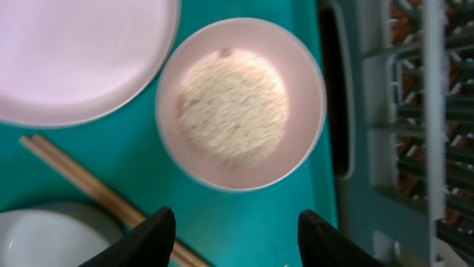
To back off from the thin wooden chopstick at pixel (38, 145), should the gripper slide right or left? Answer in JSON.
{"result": "right"}
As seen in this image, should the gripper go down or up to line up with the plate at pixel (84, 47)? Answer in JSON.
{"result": "up"}
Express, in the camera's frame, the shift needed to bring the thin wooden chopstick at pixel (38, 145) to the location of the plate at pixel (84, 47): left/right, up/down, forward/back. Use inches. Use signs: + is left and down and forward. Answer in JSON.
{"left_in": -1.5, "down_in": -3.0, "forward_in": -0.1}
